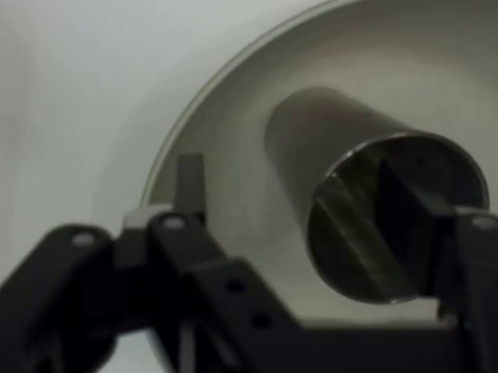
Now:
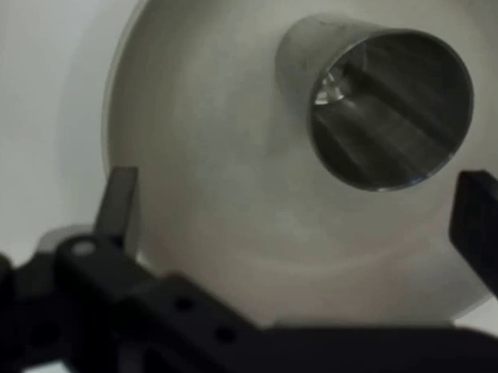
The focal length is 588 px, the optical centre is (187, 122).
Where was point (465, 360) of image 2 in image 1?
on the gripper
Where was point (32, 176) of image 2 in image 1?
hidden
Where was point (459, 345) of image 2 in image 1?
on the gripper
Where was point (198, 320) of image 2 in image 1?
on the gripper
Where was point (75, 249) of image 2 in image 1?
on the gripper
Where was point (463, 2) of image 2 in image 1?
out of view
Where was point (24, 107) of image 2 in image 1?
hidden
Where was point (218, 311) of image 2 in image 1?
on the gripper
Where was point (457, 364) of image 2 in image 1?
on the gripper
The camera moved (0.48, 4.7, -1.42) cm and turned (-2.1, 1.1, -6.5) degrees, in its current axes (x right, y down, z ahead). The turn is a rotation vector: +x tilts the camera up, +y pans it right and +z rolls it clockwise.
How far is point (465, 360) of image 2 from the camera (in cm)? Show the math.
Same point in image 1: it moves with the camera, so can't triangulate
Estimated depth ≈ 8.8 cm
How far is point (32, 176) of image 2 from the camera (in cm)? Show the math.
Same point in image 1: hidden, so can't triangulate
Estimated depth ≈ 30.0 cm
